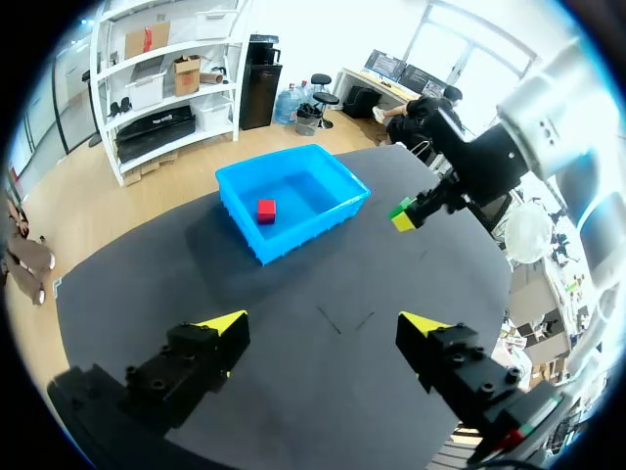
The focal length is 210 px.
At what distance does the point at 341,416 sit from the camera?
8.12 inches

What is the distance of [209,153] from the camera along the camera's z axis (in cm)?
141.6

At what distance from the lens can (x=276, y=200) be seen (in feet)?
1.25

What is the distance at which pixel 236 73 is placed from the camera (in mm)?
1116

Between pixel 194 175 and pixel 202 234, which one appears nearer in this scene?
pixel 202 234

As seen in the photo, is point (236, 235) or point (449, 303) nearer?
point (236, 235)

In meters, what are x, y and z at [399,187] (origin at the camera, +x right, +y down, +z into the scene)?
(0.217, -0.146, 0.538)

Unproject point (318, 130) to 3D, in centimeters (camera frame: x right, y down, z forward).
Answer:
(-4.4, -119.3, 203.9)

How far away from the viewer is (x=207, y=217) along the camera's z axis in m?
0.32

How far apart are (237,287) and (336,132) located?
2282 mm

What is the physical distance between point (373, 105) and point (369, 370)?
3.12m

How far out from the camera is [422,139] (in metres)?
1.56

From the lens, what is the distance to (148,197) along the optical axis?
1045 millimetres

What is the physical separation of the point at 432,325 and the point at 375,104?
317.4 cm

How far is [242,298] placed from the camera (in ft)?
0.88

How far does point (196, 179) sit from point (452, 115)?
7.342ft

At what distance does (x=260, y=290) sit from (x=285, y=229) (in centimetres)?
11.6

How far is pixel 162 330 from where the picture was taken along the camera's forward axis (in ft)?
0.66

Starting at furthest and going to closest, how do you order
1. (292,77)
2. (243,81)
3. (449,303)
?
1. (292,77)
2. (243,81)
3. (449,303)

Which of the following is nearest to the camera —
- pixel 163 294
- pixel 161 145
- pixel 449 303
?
pixel 163 294

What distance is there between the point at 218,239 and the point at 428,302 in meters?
0.40

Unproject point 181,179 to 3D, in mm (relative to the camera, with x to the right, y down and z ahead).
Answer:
(-1029, -437, 1203)

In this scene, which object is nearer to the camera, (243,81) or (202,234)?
(202,234)
